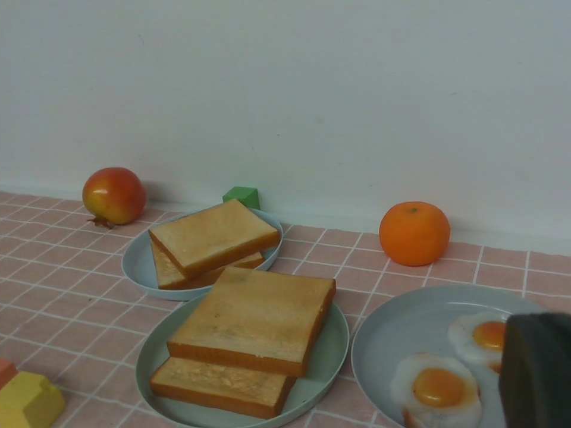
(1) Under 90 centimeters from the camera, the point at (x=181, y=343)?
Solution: Yes
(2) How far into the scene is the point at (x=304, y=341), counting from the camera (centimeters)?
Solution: 44.0 centimeters
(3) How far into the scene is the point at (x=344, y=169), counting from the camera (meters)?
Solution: 0.663 meters
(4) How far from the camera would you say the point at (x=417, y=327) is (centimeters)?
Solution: 49.1 centimeters
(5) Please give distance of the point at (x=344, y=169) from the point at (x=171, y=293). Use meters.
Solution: 0.252 meters
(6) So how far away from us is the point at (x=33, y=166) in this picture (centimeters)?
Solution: 90.2 centimeters
